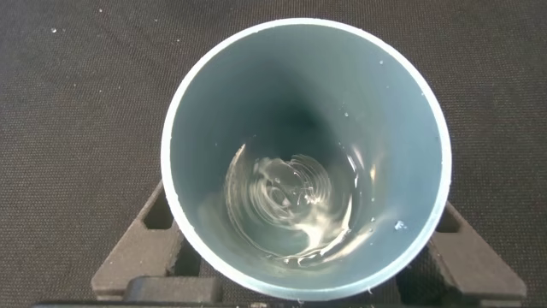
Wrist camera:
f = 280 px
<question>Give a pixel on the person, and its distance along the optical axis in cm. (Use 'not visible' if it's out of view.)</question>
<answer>not visible</answer>
